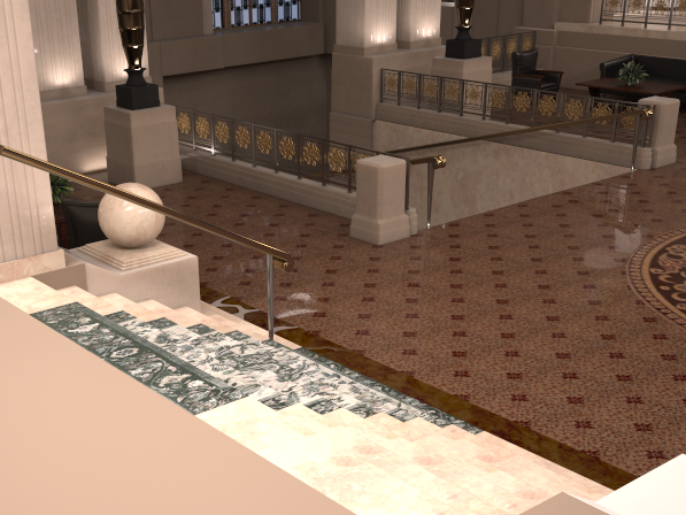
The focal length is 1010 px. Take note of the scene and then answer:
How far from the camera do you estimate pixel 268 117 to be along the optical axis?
2490cm

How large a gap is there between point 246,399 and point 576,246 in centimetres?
630

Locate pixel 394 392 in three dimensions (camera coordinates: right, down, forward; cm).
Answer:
(35, 92, 691)

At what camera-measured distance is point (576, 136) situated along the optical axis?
1438 centimetres

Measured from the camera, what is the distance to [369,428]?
5.23 meters

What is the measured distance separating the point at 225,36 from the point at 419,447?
1899 cm

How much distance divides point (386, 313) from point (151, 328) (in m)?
2.99

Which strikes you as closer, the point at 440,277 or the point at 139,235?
the point at 139,235

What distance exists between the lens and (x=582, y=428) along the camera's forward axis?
6.76 meters

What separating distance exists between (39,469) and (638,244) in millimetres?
7718

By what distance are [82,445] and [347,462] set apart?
4.00ft

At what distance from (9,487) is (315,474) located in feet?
4.28

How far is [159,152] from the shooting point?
42.4ft

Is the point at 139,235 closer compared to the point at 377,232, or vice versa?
the point at 139,235

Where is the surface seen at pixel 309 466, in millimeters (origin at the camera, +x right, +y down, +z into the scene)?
(-141, 900, 4323)

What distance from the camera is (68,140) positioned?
13.5 m

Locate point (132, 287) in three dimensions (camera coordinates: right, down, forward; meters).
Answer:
(-1.53, 0.22, 7.31)

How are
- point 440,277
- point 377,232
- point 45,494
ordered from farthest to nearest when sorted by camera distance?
point 377,232
point 440,277
point 45,494

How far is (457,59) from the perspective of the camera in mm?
16524

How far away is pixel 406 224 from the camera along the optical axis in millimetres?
10811

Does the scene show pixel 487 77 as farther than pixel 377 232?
Yes

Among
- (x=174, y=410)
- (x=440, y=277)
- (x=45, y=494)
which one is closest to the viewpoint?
(x=45, y=494)

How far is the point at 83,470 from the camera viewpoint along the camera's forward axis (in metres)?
4.26
